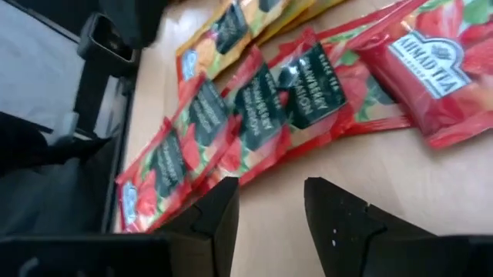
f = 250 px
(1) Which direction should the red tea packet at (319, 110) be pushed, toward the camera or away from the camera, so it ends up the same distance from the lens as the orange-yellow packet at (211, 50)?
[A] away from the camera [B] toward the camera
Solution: A
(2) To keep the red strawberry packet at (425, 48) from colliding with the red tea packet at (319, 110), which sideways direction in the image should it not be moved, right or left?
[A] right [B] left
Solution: B
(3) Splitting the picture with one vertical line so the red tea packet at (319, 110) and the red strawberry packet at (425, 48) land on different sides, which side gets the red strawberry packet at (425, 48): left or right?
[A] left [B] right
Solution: B
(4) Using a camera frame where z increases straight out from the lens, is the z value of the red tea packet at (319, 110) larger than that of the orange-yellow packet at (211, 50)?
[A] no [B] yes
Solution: A
